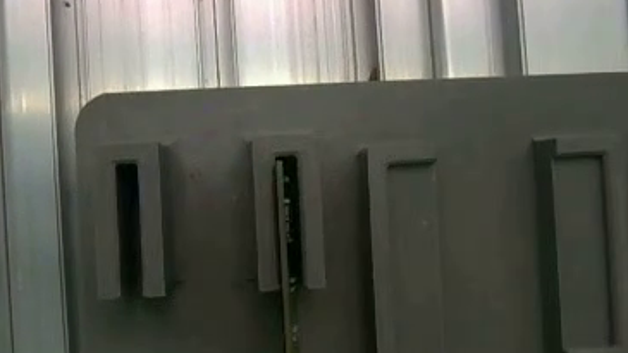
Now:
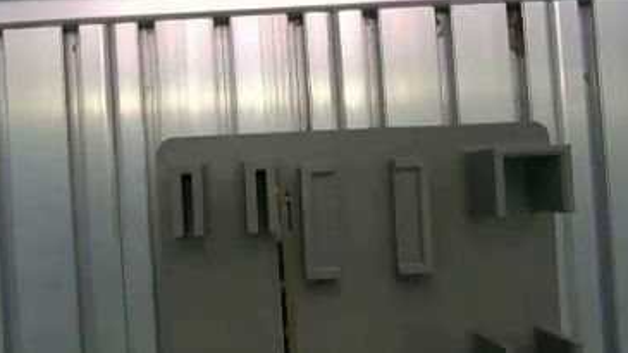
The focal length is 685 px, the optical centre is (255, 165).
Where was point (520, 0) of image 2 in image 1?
out of view
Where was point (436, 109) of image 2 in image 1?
[619, 42]
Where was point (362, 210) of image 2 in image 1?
[486, 240]
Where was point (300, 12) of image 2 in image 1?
out of view
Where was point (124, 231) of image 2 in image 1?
[15, 280]
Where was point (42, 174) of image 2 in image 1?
out of view
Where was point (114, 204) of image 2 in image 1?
out of view
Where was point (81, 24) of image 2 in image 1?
out of view
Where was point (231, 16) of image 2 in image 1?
out of view
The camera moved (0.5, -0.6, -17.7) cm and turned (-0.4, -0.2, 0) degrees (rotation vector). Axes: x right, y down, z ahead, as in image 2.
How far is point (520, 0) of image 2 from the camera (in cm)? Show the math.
Match in image 1: out of view, so can't triangulate
Depth by eye ≈ 37.1 cm
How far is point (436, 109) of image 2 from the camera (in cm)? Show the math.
Match in image 1: (619, 42)
Lens distortion: small
Corrected for the turn = (619, 42) rotated by (0.4, 0.2, 0) degrees = (623, 37)
Shift in x = 623 − 436 = 187 px
Pixels from centre = 623 − 255 = 368 px
Depth = (focal length × move right − pixels from centre × move ahead) / shift = (685 × 0.5 − 368 × (-17.7)) / 187 = (342.5 − (-6513.6)) / 187 = 6856.1 / 187 = 36.7 cm
